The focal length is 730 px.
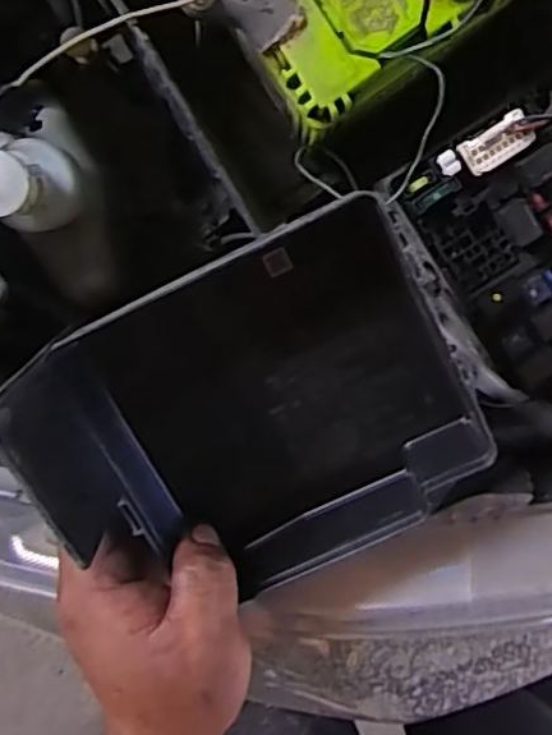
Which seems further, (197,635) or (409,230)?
(409,230)

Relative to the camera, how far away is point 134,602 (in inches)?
13.20

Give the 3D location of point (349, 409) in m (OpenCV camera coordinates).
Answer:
(0.036, 0.020, 0.360)

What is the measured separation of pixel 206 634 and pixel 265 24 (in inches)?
10.88

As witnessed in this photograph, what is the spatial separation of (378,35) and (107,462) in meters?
0.23

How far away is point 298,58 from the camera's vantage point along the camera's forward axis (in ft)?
1.11

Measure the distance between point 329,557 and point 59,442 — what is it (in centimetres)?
13.2

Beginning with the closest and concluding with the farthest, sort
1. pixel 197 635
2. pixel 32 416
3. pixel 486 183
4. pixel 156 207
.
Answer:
pixel 32 416 < pixel 197 635 < pixel 486 183 < pixel 156 207

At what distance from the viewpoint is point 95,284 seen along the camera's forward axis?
0.53m

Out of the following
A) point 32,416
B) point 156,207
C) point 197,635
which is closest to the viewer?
point 32,416

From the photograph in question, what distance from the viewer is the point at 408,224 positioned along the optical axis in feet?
1.28

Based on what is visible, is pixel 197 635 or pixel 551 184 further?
pixel 551 184

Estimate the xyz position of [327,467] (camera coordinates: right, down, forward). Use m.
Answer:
(0.027, 0.050, 0.377)

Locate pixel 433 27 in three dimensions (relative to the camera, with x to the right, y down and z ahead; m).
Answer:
(0.076, -0.165, 0.338)

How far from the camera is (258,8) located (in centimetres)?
33.1

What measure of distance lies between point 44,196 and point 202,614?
281 mm

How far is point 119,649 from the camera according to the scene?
1.080 ft

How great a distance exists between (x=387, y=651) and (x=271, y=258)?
8.52 inches

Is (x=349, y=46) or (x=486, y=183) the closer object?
(x=349, y=46)

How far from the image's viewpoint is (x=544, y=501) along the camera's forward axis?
0.37 metres

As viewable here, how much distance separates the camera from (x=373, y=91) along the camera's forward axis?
0.37 m

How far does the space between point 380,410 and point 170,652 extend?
14.2 cm

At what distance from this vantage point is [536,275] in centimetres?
39.1
